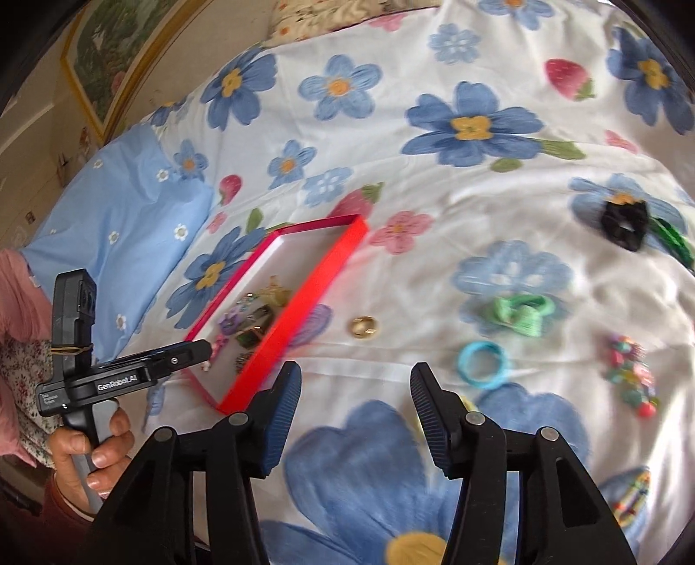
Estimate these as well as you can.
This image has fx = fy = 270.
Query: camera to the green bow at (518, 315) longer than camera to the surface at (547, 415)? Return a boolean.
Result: True
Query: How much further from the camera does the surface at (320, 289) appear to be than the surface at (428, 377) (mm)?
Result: ~200 mm
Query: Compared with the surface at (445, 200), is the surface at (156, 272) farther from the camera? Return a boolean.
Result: True
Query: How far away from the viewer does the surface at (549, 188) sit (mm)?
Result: ~245 mm
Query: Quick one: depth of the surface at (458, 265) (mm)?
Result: ~242 mm
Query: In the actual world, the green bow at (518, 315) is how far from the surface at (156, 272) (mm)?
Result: ~808 mm
